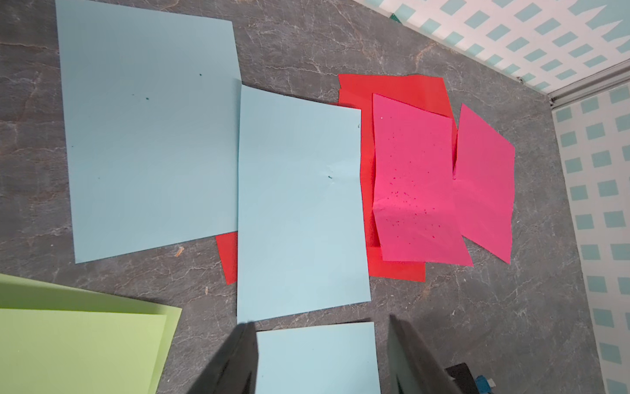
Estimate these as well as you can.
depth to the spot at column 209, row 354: 252 millimeters
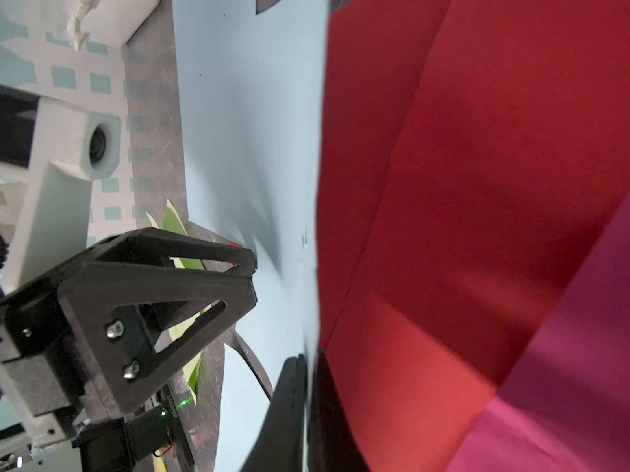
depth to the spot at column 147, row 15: 290 millimeters
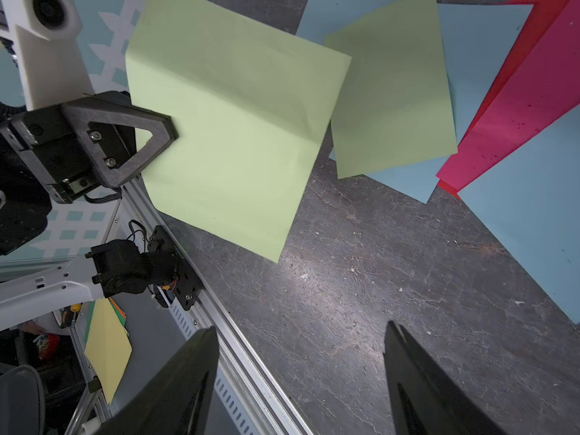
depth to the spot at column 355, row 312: 338 millimeters
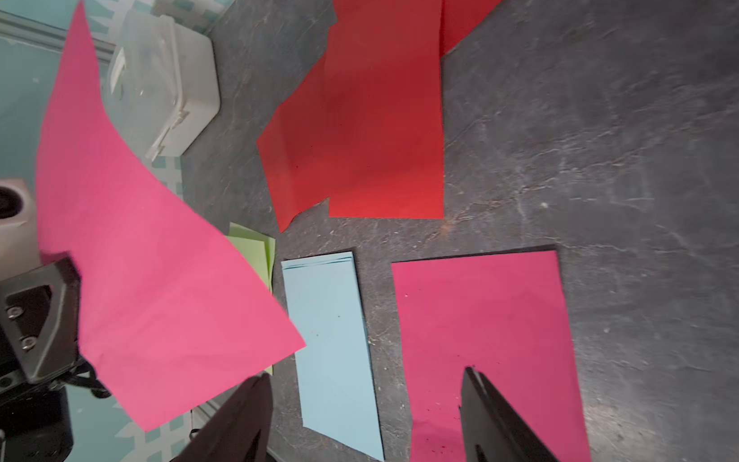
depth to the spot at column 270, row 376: 491 millimeters
